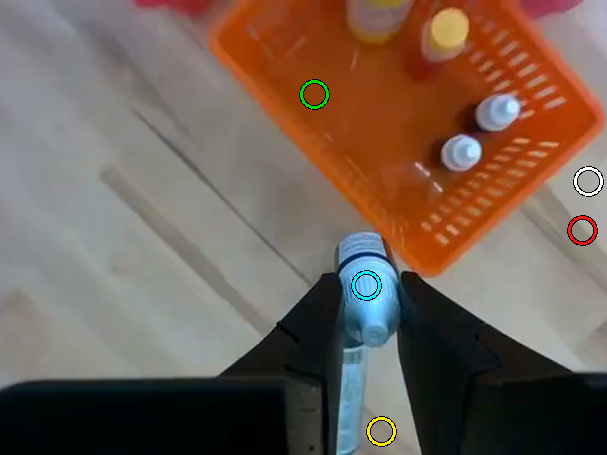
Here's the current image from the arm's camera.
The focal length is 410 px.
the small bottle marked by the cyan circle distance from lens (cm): 9.9
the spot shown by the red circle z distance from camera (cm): 23.5
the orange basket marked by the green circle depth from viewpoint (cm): 23.9
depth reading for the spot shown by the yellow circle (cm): 26.2
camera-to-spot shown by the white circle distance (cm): 23.2
